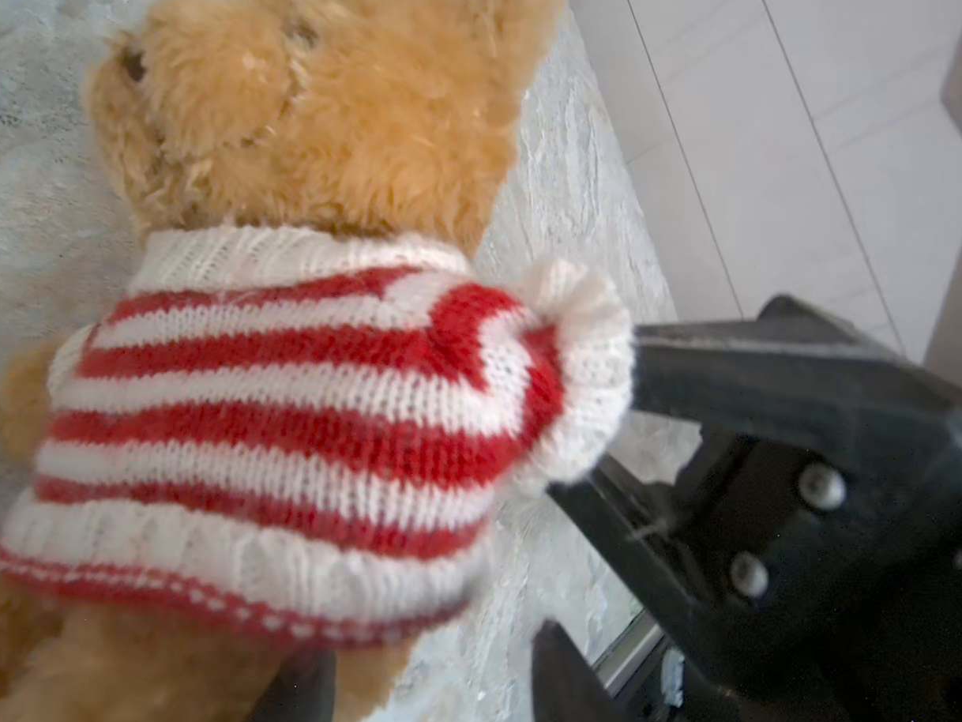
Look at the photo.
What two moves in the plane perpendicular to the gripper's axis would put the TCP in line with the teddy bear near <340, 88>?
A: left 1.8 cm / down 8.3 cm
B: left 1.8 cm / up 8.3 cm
B: left 1.8 cm / up 8.3 cm
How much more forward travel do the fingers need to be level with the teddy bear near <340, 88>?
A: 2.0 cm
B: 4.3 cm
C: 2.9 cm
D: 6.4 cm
D: 6.4 cm
